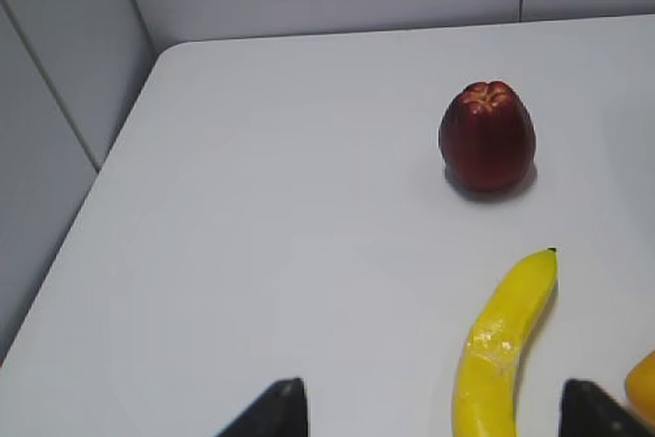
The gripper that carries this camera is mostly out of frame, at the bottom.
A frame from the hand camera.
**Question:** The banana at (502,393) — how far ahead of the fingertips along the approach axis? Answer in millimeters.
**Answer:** Approx. 198 millimeters.

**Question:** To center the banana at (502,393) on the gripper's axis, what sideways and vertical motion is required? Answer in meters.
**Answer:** Move the gripper 0.043 meters right and 0.124 meters down.

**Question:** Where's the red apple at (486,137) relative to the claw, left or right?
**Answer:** right

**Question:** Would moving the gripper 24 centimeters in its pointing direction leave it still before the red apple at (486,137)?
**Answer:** yep

